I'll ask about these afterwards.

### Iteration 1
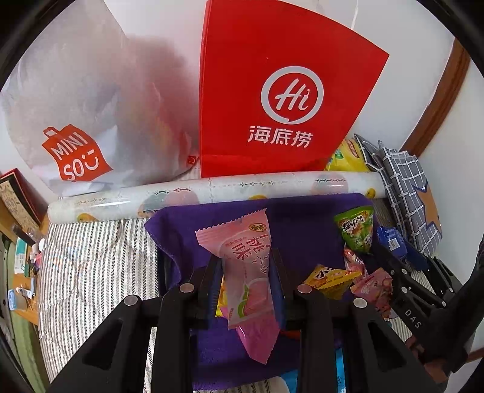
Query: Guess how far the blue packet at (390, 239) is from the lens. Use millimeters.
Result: 158 mm.

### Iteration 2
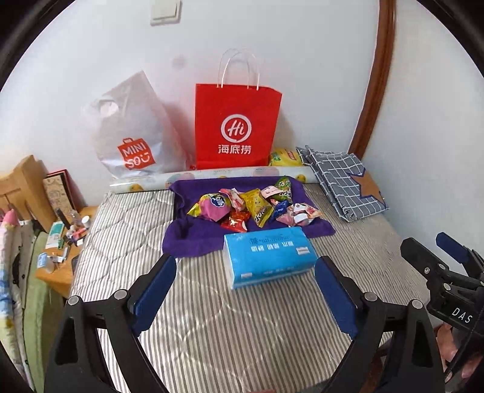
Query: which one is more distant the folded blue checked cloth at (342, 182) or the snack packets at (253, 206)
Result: The folded blue checked cloth.
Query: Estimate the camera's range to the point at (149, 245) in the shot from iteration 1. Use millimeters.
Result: 217 mm.
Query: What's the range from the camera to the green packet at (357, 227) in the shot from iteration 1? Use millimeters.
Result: 239 mm.
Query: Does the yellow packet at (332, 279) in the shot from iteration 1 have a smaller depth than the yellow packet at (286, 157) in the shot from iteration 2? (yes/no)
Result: Yes.
